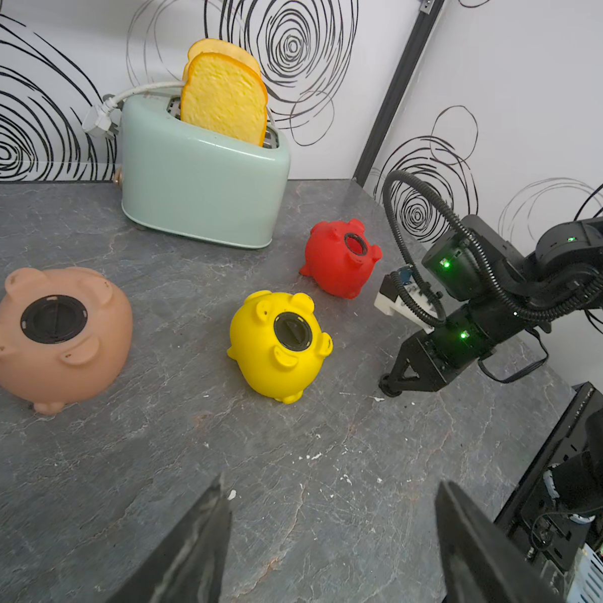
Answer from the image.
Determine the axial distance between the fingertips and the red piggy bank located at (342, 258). The approach-axis offset between the TCP and the red piggy bank located at (342, 258) is 42.5 cm.
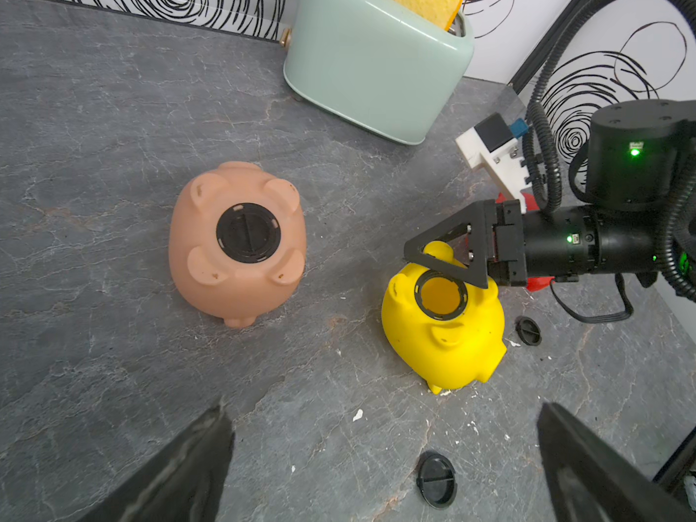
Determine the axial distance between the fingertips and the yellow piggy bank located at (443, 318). The approach-axis offset between the TCP and the yellow piggy bank located at (443, 318) is 16.2 cm.
